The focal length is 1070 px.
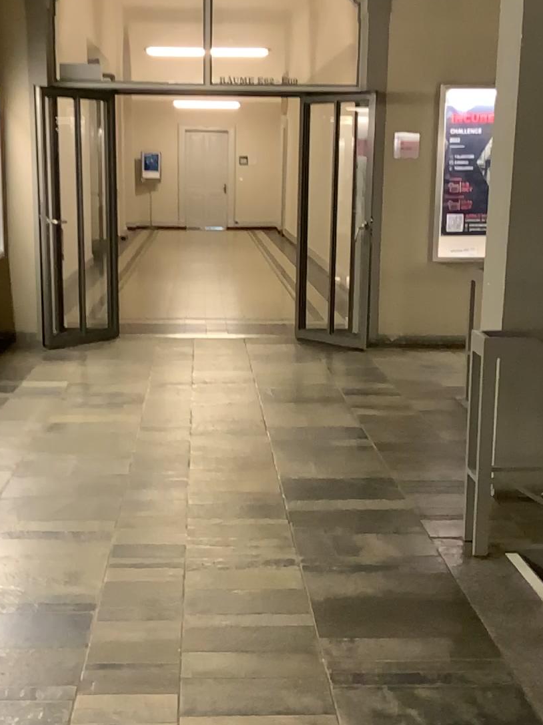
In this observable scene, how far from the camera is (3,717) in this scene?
9.72ft

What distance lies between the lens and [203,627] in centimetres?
360

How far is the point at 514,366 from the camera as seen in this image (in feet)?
13.9

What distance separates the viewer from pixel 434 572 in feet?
13.5

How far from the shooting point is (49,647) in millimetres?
3410

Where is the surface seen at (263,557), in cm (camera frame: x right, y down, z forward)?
(-3, 78, 425)

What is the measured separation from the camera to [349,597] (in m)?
3.87

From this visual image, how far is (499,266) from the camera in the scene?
4394mm

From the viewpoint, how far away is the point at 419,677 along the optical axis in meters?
3.28

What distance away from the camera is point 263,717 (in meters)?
3.02
